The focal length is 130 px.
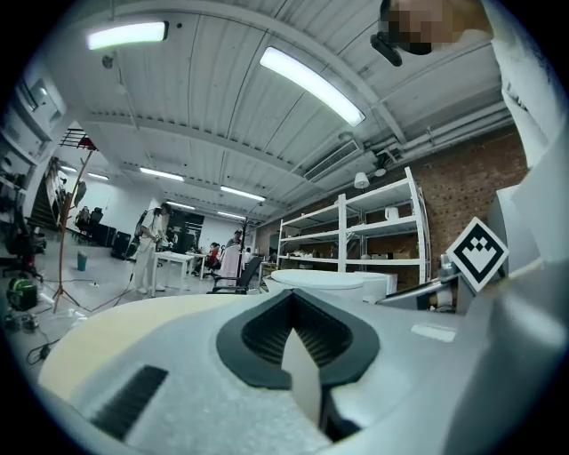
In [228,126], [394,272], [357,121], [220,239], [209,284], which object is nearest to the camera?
[357,121]

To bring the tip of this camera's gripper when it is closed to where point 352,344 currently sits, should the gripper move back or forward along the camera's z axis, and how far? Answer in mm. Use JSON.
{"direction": "back", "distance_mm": 60}

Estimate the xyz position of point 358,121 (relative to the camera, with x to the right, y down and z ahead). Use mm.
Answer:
(816, -1208, 1200)

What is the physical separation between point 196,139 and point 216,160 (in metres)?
0.905

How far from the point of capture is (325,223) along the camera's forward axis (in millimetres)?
3081

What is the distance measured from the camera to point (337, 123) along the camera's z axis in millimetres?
1655

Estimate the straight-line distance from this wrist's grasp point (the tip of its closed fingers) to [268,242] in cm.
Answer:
536.7

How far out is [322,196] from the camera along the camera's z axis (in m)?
3.329

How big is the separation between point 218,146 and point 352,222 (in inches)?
112.51

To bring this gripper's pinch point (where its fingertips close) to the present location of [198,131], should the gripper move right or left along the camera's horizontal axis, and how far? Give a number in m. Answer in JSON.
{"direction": "left", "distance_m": 1.582}

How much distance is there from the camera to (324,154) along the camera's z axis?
7.734ft

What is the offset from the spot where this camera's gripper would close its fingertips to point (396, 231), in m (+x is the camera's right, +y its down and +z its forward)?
(1.529, 0.018, 1.475)

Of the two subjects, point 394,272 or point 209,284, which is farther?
point 209,284

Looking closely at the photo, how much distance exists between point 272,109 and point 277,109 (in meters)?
0.078

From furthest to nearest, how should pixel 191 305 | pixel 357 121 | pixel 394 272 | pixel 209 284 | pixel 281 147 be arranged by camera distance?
pixel 209 284 → pixel 281 147 → pixel 394 272 → pixel 357 121 → pixel 191 305

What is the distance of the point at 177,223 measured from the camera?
4634mm

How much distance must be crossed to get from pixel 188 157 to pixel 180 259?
7.762 ft

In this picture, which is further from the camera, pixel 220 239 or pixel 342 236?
pixel 220 239

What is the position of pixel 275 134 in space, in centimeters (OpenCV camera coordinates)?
(-20.9, -156.2, 201.8)

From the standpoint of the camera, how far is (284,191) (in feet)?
13.122

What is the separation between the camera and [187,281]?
313.1cm

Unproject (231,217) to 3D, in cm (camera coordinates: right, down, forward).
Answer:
(-226.5, -37.3, 521.3)

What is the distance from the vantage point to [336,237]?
7.881ft

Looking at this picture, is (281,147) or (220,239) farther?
(220,239)

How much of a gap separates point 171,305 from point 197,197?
5.372 m

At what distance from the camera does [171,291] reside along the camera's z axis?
2207mm

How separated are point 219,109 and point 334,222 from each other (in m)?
2.978
